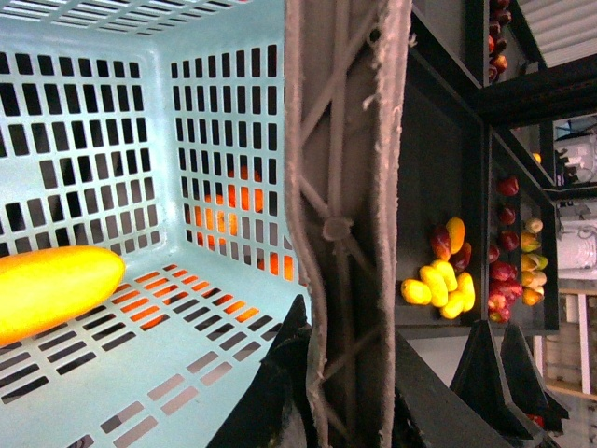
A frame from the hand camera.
range the basket at (215,121) to pixel (170,43): 7 cm
estimated depth of the basket at (215,121): 31 cm
pixel (78,139) depth from viewpoint: 29 cm
pixel (127,35) to pixel (131,286) straight line: 20 cm
pixel (131,286) observed depth: 32 cm
pixel (90,344) depth value: 26 cm
closer to viewer pixel (82,119) vs pixel (172,194): pixel (82,119)
sensor-to-pixel (170,43) distance: 30 cm
